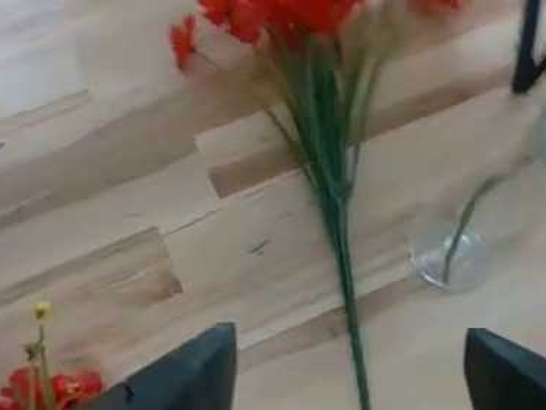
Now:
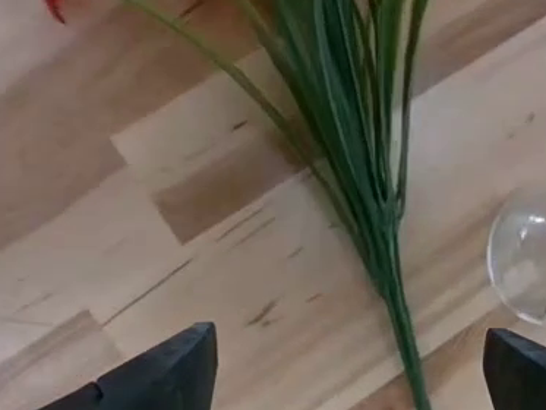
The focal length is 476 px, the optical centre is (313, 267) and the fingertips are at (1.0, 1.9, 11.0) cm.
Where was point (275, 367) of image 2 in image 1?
[261, 283]
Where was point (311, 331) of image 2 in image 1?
[287, 264]
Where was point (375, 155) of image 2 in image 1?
[337, 166]
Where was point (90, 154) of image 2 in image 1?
[180, 143]
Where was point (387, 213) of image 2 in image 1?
[342, 200]
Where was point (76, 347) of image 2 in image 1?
[143, 247]
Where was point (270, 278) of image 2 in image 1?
[267, 227]
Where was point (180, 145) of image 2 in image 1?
[230, 145]
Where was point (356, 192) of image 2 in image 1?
[323, 180]
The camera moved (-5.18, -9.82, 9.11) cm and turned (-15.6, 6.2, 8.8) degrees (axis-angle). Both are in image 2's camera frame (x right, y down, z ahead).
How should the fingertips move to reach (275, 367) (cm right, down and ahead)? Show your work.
Match in image 1: (261, 283)
Lens distortion: small
With the camera's turn undone = (261, 283) rotated by (15.6, -6.2, -8.8) degrees = (199, 163)
Parallax in y = 163 − 367 = -204 px
Pixels from centre = 163 − 267 = -104 px
Depth = (focal length × move down − pixels from centre × move ahead) / parallax = (476 × (-9.82) − (-104) × 9.11) / (-204) = (-4674.32 − (-947.44)) / (-204) = -3726.88 / (-204) = 18.3 cm
Right of the camera = (x − centre x) × depth / focal length = (275 − 313) × 18.3 / 476 = -1.5 cm
Down from the camera = (y − centre y) × depth / focal length = (367 − 267) × 18.3 / 476 = 3.8 cm
From the fingertips = (right, down, depth) − fingertips = (-1.5, 3.8, 18.3) − (1.0, 1.9, 11.0) = (-2.5, 1.9, 7.3) cm
Between the fingers? no
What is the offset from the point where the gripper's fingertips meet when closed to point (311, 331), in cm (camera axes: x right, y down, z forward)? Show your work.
Match in image 1: (287, 264)
Lens distortion: small
With the camera's turn undone = (287, 264) rotated by (15.6, -6.2, -8.8) degrees = (222, 139)
Parallax in y = 139 − 331 = -192 px
Pixels from centre = 139 − 267 = -128 px
Depth = (focal length × move down − pixels from centre × move ahead) / parallax = (476 × (-9.82) − (-128) × 9.11) / (-192) = (-4674.32 − (-1166.08)) / (-192) = -3508.24 / (-192) = 18.3 cm
Right of the camera = (x − centre x) × depth / focal length = (311 − 313) × 18.3 / 476 = -0.1 cm
Down from the camera = (y − centre y) × depth / focal length = (331 − 267) × 18.3 / 476 = 2.5 cm
From the fingertips = (right, down, depth) − fingertips = (-0.1, 2.5, 18.3) − (1.0, 1.9, 11.0) = (-1.1, 0.6, 7.3) cm
Between the fingers? no
